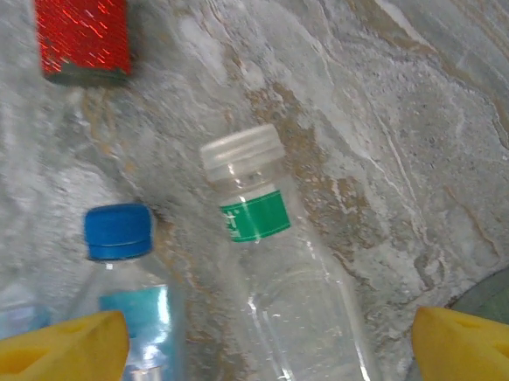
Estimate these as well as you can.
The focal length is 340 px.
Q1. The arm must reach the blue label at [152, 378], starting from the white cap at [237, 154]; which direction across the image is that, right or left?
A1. Left

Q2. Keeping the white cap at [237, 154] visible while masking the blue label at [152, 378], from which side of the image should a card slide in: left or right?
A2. Left

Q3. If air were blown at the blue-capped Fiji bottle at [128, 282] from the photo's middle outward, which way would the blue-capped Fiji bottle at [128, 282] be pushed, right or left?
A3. Left

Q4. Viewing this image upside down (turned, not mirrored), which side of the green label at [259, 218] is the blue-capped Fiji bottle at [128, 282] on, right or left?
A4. Right

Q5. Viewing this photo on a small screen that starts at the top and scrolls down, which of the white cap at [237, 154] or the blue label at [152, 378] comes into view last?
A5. The blue label

